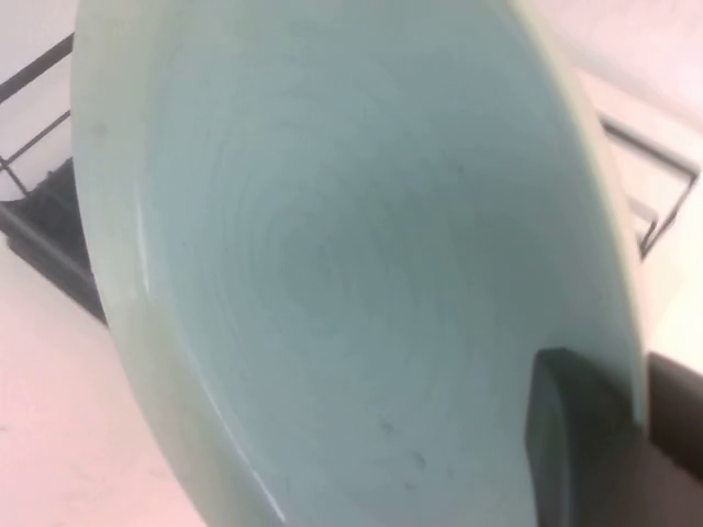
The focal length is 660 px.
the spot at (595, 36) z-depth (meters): 0.601
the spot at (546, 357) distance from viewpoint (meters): 0.115
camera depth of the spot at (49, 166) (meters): 0.569
